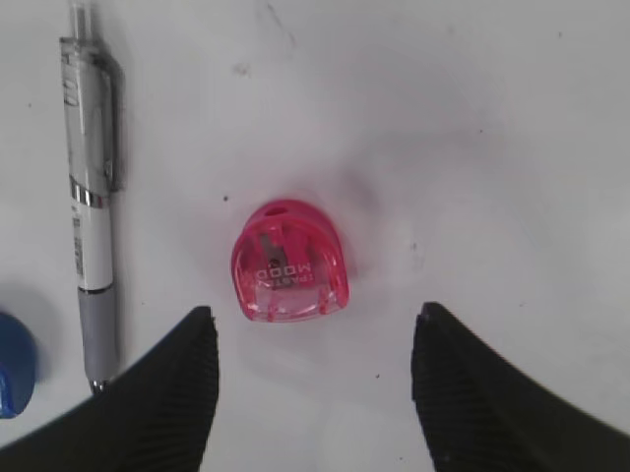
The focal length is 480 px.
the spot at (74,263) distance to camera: 18.0 cm
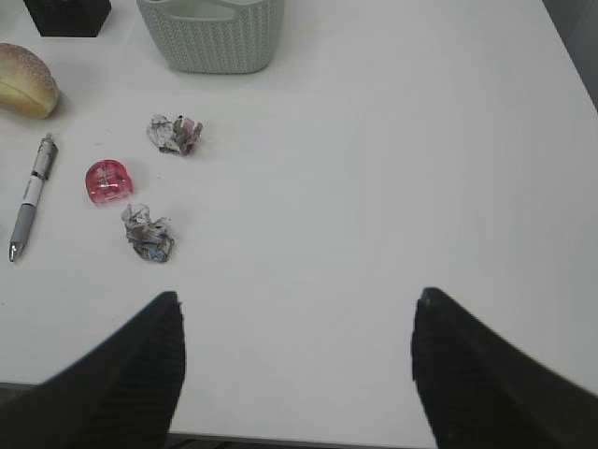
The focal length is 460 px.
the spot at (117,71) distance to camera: 53.7 cm
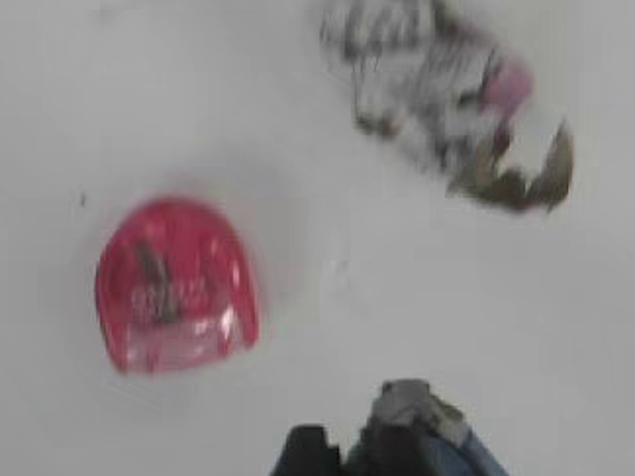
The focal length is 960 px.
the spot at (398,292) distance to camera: 25.4 cm
